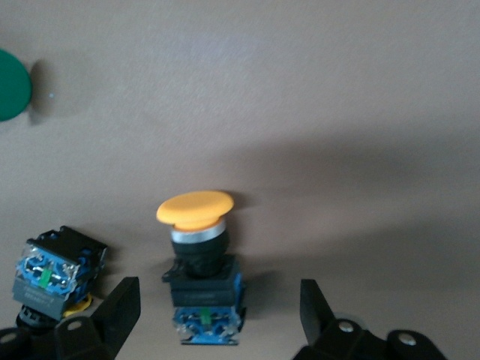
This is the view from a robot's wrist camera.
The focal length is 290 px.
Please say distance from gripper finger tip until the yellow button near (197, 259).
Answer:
Around 3.1 centimeters to the yellow button near (197, 259).
